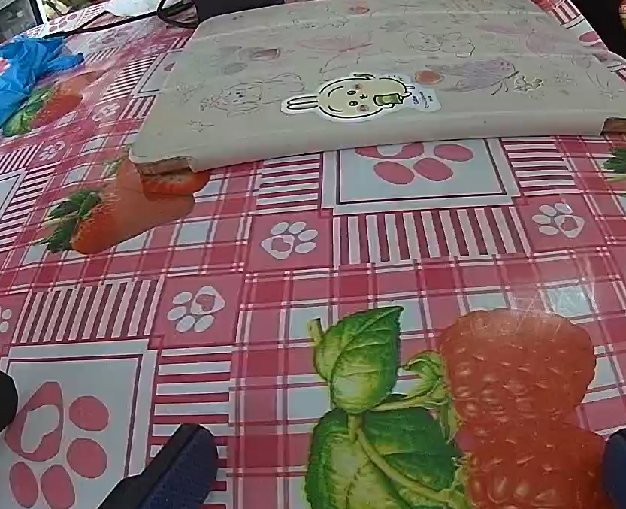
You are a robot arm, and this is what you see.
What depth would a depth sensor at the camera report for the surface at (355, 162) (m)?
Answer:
0.186m
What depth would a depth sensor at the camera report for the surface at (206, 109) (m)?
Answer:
0.212m
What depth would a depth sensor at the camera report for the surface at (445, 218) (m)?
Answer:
0.159m
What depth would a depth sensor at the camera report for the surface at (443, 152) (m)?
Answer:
0.183m
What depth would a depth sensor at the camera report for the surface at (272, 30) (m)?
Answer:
0.274m
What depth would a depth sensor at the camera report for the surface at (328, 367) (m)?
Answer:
0.126m
